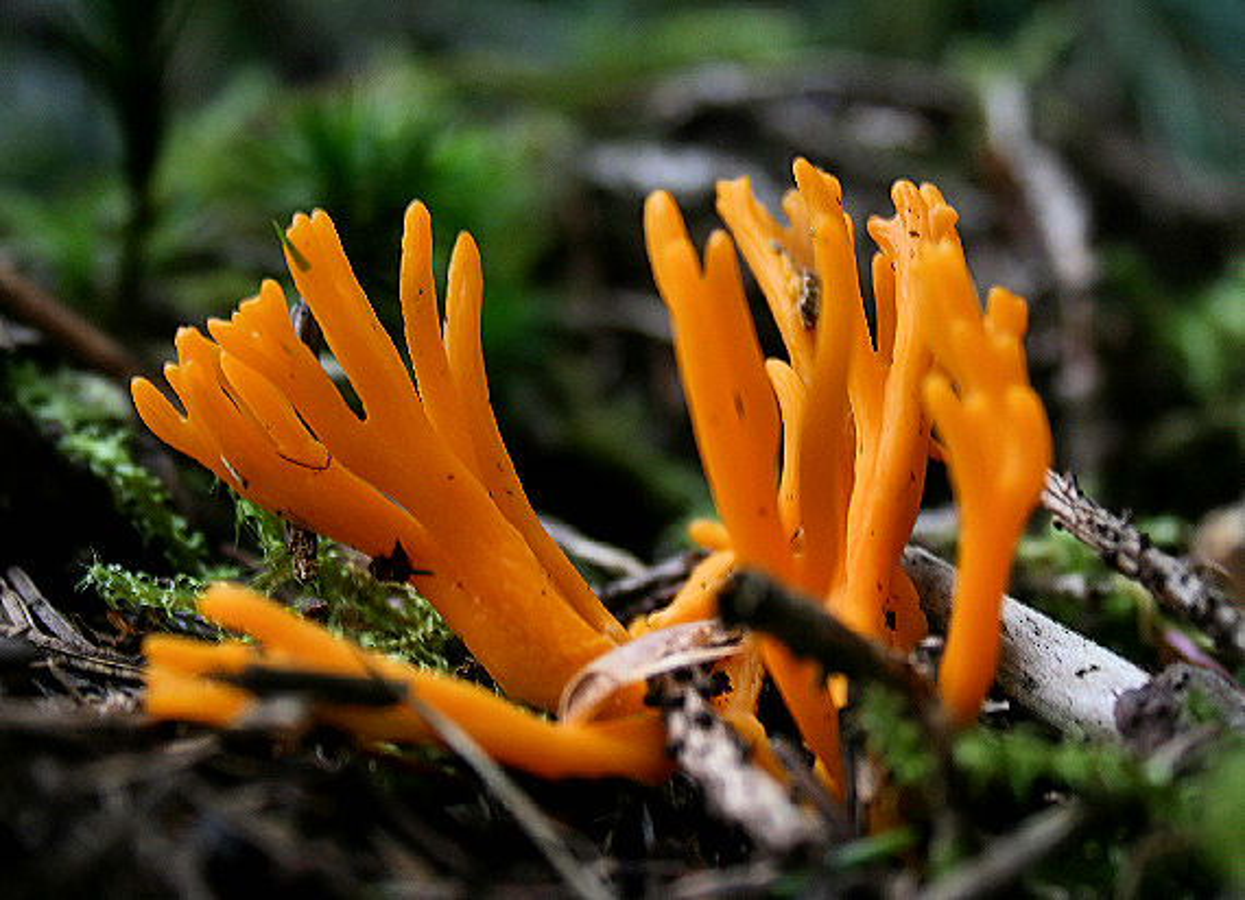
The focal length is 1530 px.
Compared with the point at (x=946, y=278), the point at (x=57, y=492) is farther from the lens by 1.8 inches.
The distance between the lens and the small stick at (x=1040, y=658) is 4.9 inches.
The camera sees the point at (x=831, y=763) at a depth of 4.7 inches.
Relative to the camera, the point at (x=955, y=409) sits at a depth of 4.2 inches.
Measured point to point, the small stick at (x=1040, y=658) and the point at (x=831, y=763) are 0.8 inches apart.
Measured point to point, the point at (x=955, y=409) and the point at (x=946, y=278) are 0.4 inches apart.
